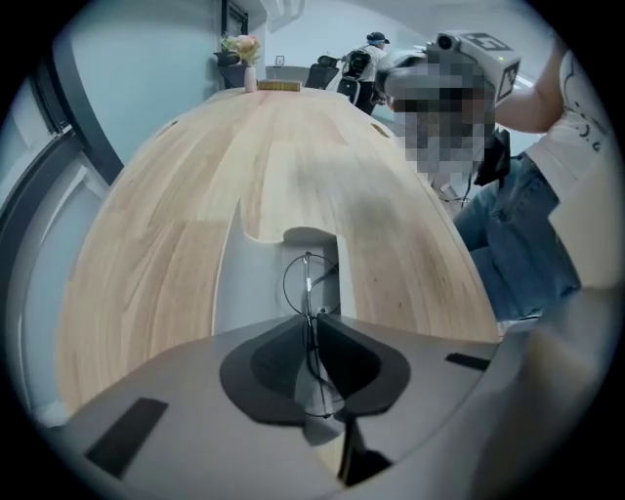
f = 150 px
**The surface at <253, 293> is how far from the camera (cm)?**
12 centimetres

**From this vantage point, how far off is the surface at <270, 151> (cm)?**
22 centimetres

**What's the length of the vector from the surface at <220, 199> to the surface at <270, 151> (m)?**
0.12 metres

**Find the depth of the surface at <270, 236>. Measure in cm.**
15 centimetres

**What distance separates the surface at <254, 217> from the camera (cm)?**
15 centimetres

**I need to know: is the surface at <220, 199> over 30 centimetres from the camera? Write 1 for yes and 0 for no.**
0

